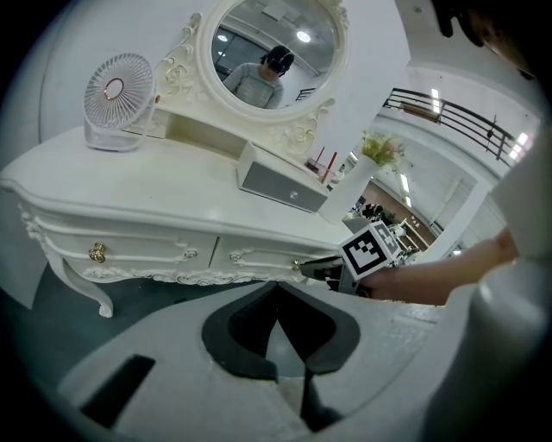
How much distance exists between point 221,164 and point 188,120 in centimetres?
16.2

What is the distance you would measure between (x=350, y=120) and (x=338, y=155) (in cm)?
20.5

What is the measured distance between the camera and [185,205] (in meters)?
0.160

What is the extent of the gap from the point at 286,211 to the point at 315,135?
0.448 m

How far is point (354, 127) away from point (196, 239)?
2.821 feet

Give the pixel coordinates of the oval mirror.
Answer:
[274, 47]

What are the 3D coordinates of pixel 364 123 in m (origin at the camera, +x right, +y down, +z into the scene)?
(0.513, -0.541, 0.565)

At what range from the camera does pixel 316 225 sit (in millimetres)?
341

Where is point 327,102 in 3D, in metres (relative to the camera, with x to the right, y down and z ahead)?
(0.221, -0.487, 0.424)

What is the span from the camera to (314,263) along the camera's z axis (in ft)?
0.889

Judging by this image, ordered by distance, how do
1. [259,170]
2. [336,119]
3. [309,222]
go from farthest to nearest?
[336,119] → [309,222] → [259,170]

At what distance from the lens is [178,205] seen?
0.503 ft

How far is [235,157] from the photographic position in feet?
1.379

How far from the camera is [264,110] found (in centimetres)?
39.5

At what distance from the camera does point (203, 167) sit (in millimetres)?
266

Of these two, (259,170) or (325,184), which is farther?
(325,184)

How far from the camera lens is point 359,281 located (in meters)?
0.182

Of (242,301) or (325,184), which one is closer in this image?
(242,301)
